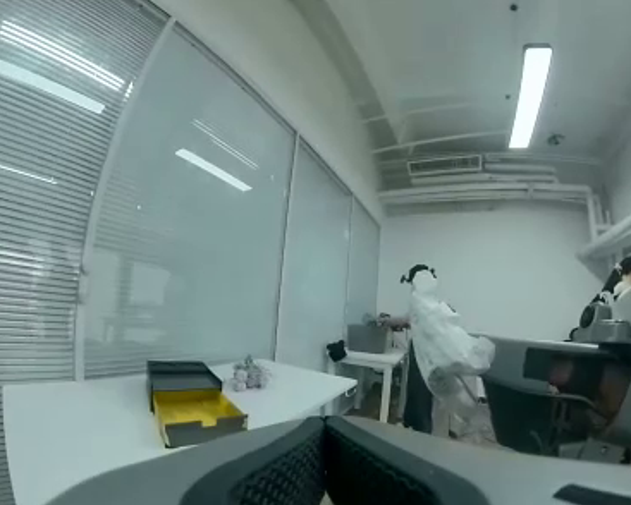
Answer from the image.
The camera is separated from pixel 138,335 by 0.8 m.
The camera is separated from pixel 219,181 by 1.2 m.
The camera is separated from pixel 246,194 by 1.4 m.
The camera is separated from pixel 361,315 by 2.9 m.
The camera is separated from pixel 463,182 by 3.1 m.
The camera is separated from pixel 334,363 by 2.1 m.
Pixel 391,249 has a depth from the camera of 3.7 m.
The actual distance between pixel 361,315 and pixel 391,249 is close to 1.2 m.
